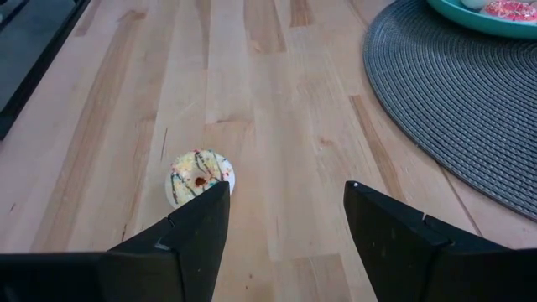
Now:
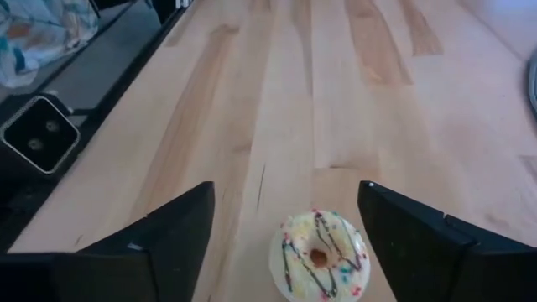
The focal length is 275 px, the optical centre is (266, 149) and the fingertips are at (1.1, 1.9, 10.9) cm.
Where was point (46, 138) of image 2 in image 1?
out of view
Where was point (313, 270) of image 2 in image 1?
[192, 188]
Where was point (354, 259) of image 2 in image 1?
[219, 176]
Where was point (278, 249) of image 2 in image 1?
[169, 179]
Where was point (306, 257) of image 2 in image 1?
[190, 182]
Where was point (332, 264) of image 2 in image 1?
[206, 182]
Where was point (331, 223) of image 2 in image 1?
[205, 157]
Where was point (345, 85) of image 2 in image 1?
[234, 58]
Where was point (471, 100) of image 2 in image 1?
[326, 59]
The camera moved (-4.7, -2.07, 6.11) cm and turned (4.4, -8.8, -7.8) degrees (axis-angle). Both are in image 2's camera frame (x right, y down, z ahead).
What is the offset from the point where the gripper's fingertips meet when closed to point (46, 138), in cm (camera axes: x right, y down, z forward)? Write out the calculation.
Same point in image 1: out of view, so can't triangulate
Depth ~ 19.8 cm
Right of the camera ~ -16.1 cm
Down from the camera ~ -0.8 cm
Offset = (right, down, depth) - fingertips = (-16.1, -0.8, 19.8) - (1.1, 1.9, 10.9) = (-17.2, -2.7, 8.9) cm
Between the fingers? no
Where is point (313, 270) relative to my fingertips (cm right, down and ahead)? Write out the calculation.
Same point in image 1: (192, 188)
Lens distortion: small
With the camera's turn undone = (192, 188) rotated by (-4.4, 8.8, 7.8) degrees = (229, 201)
Disparity in x = 229 - 313 = -84 px
Pixels from centre = 229 - 266 = -37 px
Depth = (focal length * move right - pixels from centre * move ahead) / disparity = (275 * (-4.7) - (-37) * 6.11) / (-84) = (-1292.5 - (-226.07)) / (-84) = -1066.43 / (-84) = 12.7 cm
Right of the camera = (x - centre x) * depth / focal length = (313 - 266) * 12.7 / 275 = 2.2 cm
Down from the camera = (y - centre y) * depth / focal length = (270 - 149) * 12.7 / 275 = 5.6 cm
Offset = (right, down, depth) - fingertips = (2.2, 5.6, 12.7) - (1.1, 1.9, 10.9) = (1.1, 3.7, 1.8) cm
Between the fingers? no
